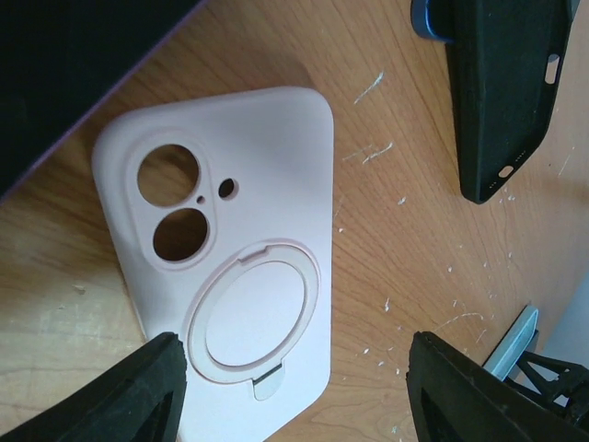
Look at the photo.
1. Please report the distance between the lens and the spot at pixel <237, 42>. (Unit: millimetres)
102
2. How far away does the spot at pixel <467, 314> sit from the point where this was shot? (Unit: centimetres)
32.4
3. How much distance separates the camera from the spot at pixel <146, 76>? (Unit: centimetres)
9.1
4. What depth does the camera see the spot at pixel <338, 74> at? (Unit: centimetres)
13.0
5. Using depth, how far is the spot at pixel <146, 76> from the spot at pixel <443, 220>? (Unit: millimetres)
192
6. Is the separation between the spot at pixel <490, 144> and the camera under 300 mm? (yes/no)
yes
